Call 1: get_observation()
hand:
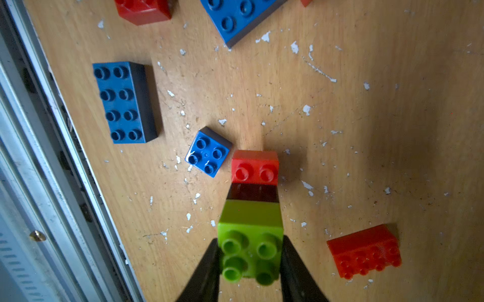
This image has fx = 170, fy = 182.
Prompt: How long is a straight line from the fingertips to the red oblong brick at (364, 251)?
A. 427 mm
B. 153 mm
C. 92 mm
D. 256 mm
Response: B.

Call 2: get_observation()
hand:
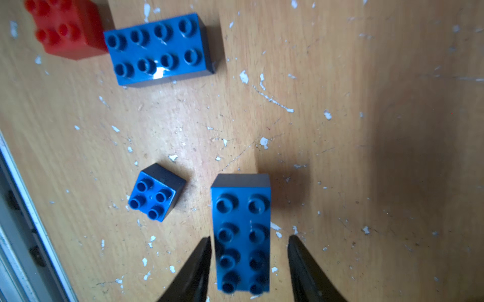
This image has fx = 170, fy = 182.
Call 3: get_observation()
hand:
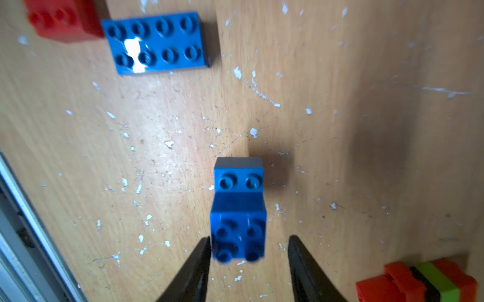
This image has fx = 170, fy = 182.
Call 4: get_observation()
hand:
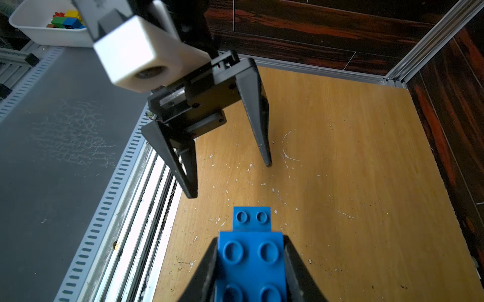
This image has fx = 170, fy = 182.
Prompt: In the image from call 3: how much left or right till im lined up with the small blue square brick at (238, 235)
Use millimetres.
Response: left: 4 mm

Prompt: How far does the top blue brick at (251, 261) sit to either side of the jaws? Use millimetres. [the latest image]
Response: right: 2 mm

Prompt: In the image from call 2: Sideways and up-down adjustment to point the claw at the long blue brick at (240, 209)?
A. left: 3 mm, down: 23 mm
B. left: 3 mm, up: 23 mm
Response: B.

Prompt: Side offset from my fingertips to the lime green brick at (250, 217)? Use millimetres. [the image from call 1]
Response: right: 2 mm

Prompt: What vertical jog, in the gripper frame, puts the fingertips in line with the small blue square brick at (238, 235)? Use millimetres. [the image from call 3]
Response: up: 7 mm

